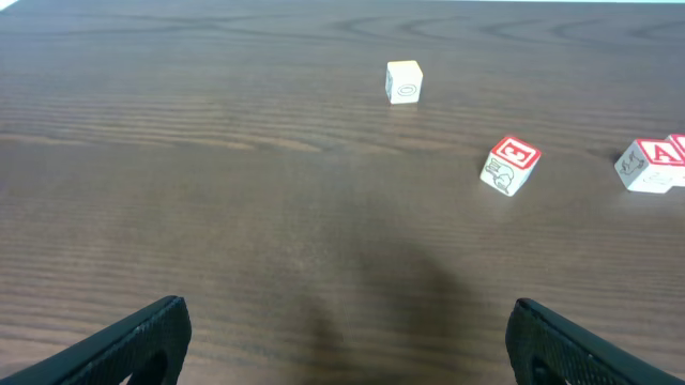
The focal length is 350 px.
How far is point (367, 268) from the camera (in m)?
0.238
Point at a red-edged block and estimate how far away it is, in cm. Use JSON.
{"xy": [512, 149], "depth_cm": 27.1}
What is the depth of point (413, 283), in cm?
23.0
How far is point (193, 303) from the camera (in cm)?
22.3
